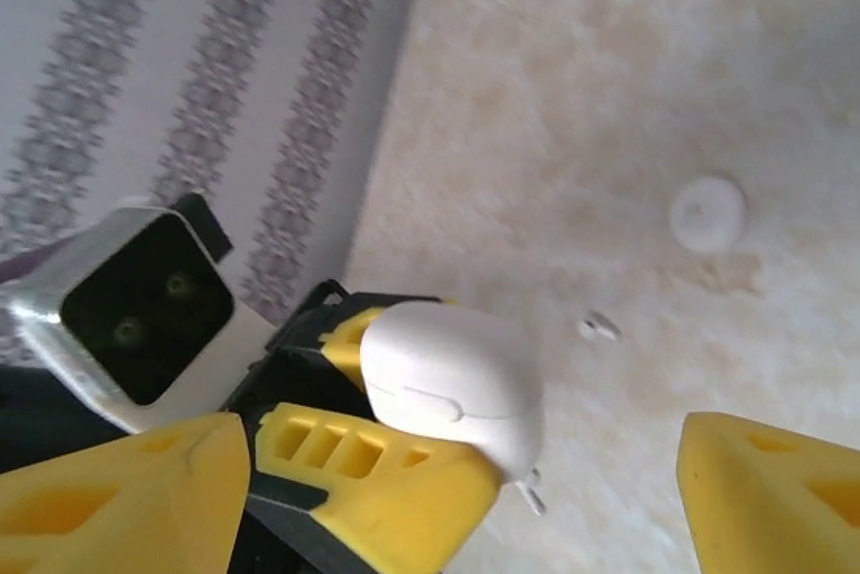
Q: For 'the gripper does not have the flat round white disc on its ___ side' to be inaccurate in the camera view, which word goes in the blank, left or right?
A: right
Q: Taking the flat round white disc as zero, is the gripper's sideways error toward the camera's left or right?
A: left
